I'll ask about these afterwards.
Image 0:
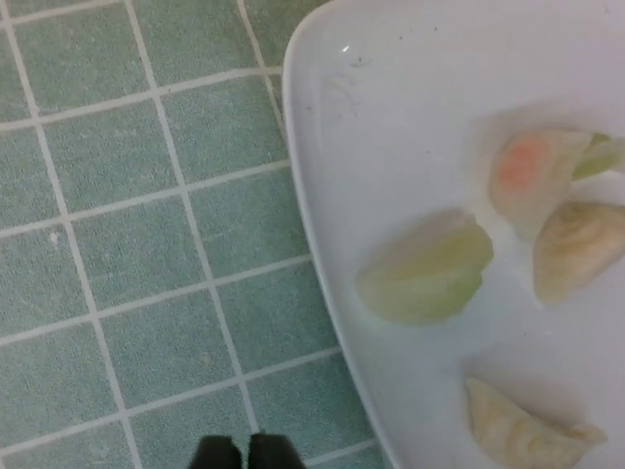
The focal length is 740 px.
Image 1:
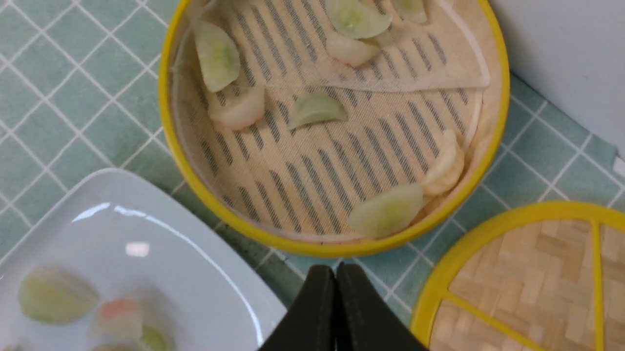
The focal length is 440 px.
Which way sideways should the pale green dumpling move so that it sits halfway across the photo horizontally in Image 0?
left

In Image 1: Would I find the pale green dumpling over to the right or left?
left

